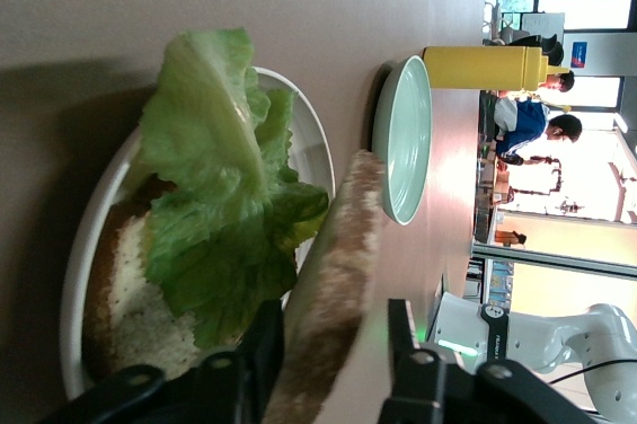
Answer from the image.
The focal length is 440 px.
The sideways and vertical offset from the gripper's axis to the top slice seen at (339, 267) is 0.002 m right and 0.024 m up.
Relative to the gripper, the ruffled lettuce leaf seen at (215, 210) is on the left.
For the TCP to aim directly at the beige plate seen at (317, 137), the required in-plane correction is 0.021 m left and 0.065 m up.
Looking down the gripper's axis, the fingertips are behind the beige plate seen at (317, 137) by 0.133 m.
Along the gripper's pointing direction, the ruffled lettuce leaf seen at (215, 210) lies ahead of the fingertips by 0.026 m.
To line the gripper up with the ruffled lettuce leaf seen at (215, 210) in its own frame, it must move 0.038 m up.
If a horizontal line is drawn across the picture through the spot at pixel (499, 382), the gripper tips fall above it.
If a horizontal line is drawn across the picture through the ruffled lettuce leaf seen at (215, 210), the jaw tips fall below it.
